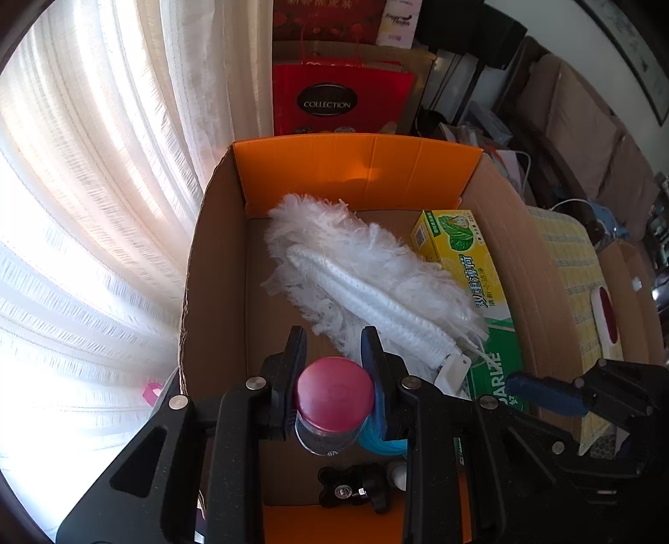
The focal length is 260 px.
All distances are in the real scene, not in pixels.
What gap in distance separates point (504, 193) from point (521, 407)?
18.9cm

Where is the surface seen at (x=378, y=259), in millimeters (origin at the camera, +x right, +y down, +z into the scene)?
(31, -7, 169)

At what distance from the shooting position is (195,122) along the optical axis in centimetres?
14.1

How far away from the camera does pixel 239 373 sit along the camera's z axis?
174 mm

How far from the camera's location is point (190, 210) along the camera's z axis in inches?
9.15

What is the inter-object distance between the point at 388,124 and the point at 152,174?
486 millimetres

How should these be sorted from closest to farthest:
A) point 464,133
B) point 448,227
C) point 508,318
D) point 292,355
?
point 292,355
point 508,318
point 448,227
point 464,133

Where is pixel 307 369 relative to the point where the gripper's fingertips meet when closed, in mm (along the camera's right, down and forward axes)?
(-8, -2, -51)

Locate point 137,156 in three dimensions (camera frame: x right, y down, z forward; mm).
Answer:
(-149, -87, 142)

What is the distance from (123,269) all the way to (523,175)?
3.362 ft

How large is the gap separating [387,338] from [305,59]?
47.5 centimetres

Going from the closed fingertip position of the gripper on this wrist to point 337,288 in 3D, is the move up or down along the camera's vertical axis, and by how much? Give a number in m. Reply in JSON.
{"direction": "up", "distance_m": 0.022}

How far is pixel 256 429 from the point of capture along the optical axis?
0.062 meters

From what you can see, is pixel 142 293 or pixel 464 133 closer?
pixel 142 293

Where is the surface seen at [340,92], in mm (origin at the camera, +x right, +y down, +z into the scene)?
(17, -336, 407)

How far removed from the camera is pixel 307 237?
0.183m

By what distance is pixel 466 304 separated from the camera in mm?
160

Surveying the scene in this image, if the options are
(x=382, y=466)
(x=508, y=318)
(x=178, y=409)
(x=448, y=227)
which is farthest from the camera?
(x=448, y=227)

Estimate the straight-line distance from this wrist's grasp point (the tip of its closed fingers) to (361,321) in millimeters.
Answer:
53

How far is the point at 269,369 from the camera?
0.284ft

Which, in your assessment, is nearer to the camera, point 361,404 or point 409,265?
point 361,404

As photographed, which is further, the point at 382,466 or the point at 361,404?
the point at 382,466

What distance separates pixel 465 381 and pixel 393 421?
12.7 centimetres

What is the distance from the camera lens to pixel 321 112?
44.5 cm

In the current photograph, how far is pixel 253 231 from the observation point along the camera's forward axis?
24.6cm

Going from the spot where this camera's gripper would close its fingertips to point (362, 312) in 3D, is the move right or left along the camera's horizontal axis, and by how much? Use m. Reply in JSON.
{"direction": "right", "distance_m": 0.020}

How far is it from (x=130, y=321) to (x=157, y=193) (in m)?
0.155
